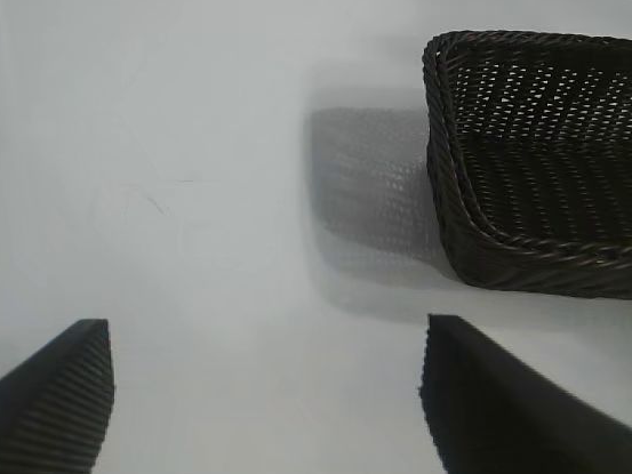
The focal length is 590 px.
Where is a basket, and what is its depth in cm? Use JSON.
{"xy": [529, 153], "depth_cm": 48.5}
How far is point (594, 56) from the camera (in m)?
0.44
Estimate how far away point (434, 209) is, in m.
0.46
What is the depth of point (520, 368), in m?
0.10
